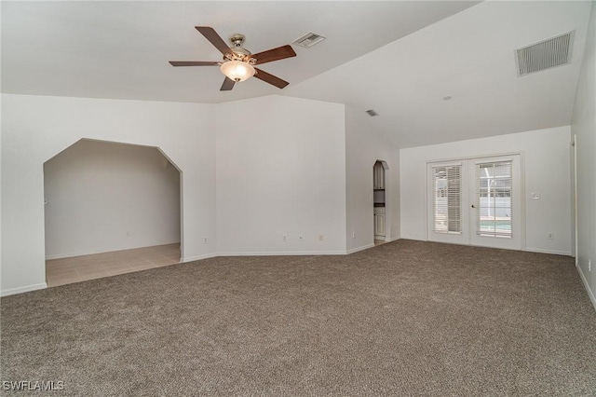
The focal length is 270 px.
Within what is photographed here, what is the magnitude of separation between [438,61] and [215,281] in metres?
4.59

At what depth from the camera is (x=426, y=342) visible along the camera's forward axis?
2191mm

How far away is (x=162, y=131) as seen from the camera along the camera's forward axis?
484cm

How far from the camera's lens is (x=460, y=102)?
4.95 meters

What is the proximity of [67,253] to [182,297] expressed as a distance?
418 cm

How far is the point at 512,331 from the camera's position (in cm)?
236

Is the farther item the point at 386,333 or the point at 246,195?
the point at 246,195

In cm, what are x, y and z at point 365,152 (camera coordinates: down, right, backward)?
(-107, 156, -616)

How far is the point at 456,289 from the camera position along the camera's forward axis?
135 inches

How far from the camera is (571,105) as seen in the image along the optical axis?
4.59 metres

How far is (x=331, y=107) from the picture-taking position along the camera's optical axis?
5500 mm

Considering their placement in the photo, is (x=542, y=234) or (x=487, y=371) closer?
(x=487, y=371)

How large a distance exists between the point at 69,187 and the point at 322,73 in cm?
573

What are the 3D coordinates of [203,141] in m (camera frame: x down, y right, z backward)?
(-1.14, -1.89, -5.33)

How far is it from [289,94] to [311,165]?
1477mm

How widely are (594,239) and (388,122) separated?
13.5ft

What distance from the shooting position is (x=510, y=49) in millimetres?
3568

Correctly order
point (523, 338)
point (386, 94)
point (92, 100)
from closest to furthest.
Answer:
point (523, 338) < point (92, 100) < point (386, 94)

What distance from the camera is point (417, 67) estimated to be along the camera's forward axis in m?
4.11

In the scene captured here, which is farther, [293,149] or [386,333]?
[293,149]

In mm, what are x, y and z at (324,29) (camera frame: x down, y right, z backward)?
(-1868, 293, -2947)

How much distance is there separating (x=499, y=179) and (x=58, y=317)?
7942mm

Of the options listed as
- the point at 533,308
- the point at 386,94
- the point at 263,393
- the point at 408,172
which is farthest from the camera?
the point at 408,172
